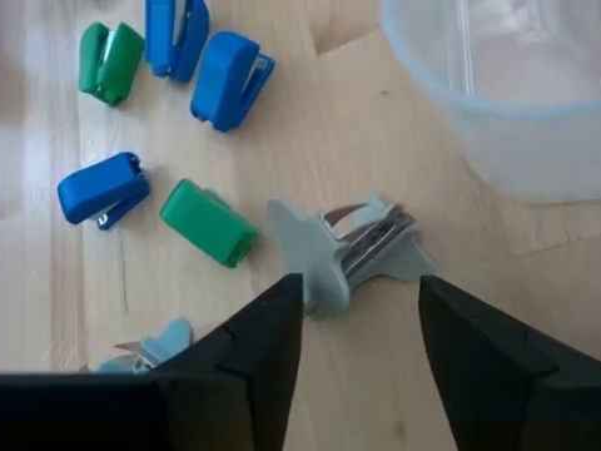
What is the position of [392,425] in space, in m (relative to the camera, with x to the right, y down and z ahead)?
(0.030, 0.065, 0.129)

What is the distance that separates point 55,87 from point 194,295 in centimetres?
16.6

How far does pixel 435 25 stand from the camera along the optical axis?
0.487 feet

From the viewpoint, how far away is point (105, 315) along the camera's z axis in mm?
195

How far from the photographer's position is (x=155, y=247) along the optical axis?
0.19 metres

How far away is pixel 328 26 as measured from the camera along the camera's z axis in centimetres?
17.0

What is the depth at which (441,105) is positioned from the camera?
14.1 centimetres

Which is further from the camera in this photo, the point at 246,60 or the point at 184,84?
the point at 184,84

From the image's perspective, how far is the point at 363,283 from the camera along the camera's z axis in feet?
0.46

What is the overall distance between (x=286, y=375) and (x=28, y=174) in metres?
0.23

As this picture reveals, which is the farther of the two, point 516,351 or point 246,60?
point 246,60

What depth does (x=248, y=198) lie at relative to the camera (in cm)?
17.1

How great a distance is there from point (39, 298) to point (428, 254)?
0.653ft

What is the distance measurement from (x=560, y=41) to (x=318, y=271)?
111mm

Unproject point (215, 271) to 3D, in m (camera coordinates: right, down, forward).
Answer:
(-0.035, 0.019, 0.172)

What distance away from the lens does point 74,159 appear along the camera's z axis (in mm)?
227

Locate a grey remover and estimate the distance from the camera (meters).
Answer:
[346, 254], 0.136 meters

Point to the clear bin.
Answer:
(579,114)

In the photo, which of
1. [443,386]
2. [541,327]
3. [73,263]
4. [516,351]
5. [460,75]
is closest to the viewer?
[516,351]
